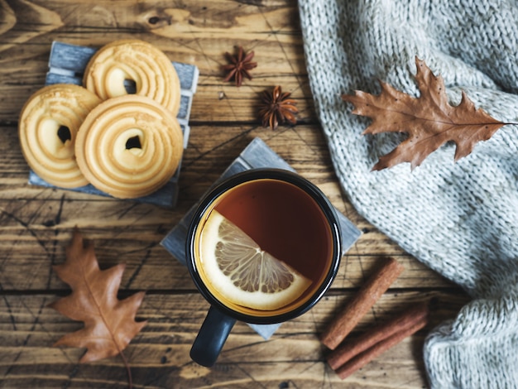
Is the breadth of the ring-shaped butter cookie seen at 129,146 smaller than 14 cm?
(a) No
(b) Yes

(b)

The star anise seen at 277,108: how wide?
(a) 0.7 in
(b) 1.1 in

(b)

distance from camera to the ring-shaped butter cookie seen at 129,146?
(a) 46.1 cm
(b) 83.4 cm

(a)

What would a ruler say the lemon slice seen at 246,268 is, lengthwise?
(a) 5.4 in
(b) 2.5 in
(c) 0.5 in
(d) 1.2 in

(b)

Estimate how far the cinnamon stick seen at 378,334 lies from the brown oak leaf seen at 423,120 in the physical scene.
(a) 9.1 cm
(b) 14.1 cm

(b)

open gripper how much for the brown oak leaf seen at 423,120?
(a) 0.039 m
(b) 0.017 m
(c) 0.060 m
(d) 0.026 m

(c)

